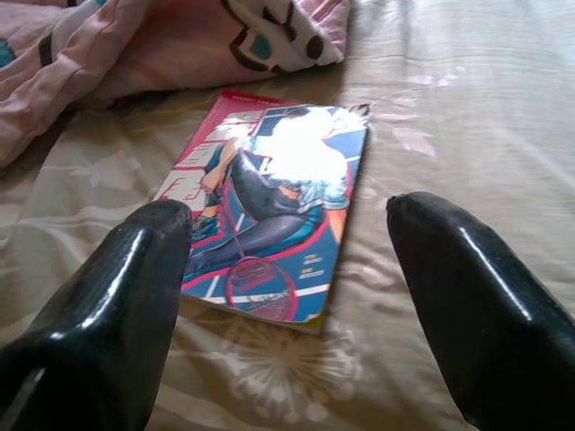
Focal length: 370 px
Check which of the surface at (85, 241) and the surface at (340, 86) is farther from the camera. surface at (340, 86)
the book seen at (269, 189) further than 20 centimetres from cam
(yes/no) yes
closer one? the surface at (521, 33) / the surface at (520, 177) surface at (520, 177)
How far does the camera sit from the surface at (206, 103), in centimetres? 35.4
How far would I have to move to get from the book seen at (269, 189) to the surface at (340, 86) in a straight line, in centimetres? 15.6
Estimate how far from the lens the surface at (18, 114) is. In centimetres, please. 30.1
